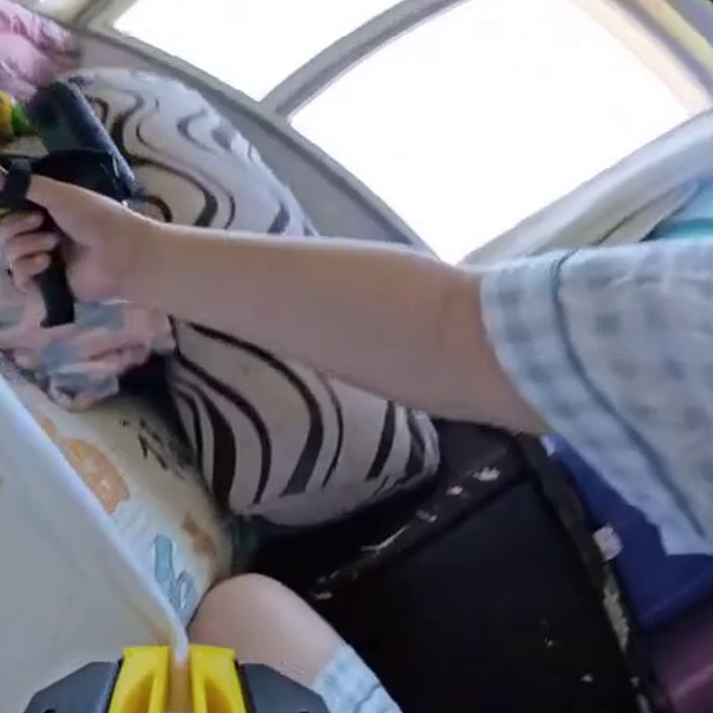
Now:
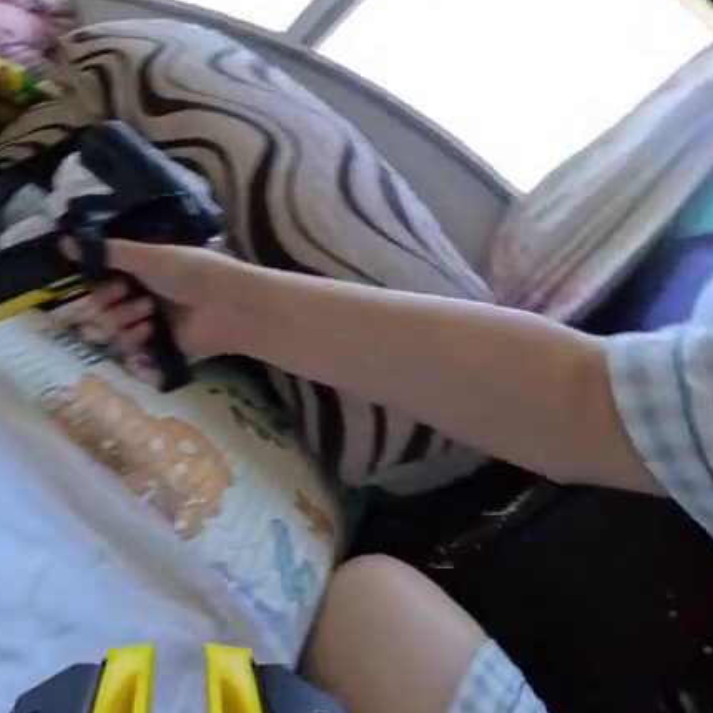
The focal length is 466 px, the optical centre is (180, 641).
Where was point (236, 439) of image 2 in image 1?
[138, 465]
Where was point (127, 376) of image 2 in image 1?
[45, 399]
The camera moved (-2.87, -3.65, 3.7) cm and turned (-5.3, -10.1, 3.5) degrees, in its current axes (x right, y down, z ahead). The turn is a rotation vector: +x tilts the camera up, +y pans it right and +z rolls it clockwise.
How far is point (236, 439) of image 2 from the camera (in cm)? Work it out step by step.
Match in image 1: (138, 465)
Lens distortion: too large to triangulate
Depth by eye ≈ 40.2 cm
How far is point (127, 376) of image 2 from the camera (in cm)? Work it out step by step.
Match in image 1: (45, 399)
Lens distortion: too large to triangulate
Depth by eye ≈ 37.2 cm
